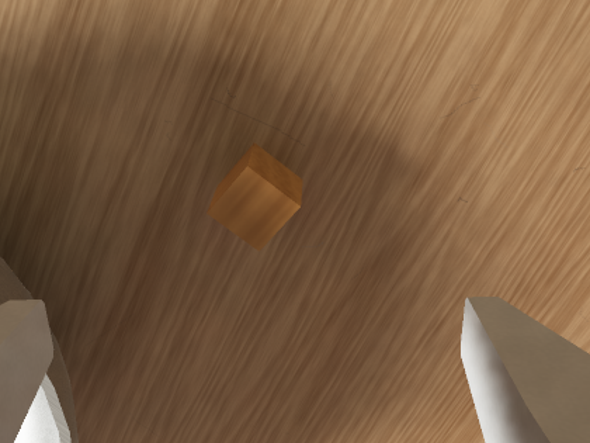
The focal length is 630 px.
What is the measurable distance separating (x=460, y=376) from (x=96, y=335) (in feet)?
0.413

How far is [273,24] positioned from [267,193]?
4.6 cm

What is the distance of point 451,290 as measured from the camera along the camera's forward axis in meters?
0.206

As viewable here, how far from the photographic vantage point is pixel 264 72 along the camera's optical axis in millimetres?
176

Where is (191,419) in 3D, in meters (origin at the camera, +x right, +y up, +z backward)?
(-0.038, -0.072, -0.236)

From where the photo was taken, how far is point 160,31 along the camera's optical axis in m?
0.172

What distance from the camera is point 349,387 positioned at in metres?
0.226

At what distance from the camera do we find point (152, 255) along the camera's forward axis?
0.205m

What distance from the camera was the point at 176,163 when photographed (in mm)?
190

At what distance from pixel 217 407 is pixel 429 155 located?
0.119 meters

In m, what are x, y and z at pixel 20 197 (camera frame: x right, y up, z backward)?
(-0.085, 0.008, -0.198)

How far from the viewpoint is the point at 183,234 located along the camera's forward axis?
0.201 metres

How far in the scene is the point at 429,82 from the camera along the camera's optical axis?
17.6cm

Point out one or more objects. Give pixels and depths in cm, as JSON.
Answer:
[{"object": "block", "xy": [256, 197], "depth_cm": 17.4}]
